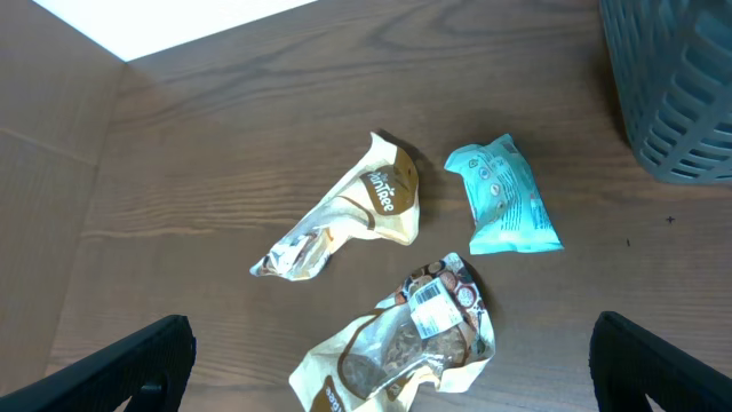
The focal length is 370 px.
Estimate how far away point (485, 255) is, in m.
0.36
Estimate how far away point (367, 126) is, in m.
0.46
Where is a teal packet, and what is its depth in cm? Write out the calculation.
Pixel: (515, 228)
Edges: (485, 146), (517, 251)
Size in the image = sqrt((517 - 485)**2 + (251 - 146)**2) = 110 px
True size ~ 10.2 cm
Depth = focal length * true size / size in the image = 370 * 10.2 / 110 = 34.3 cm
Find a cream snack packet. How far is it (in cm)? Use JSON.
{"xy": [367, 210], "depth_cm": 37.3}
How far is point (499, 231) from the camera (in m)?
0.33
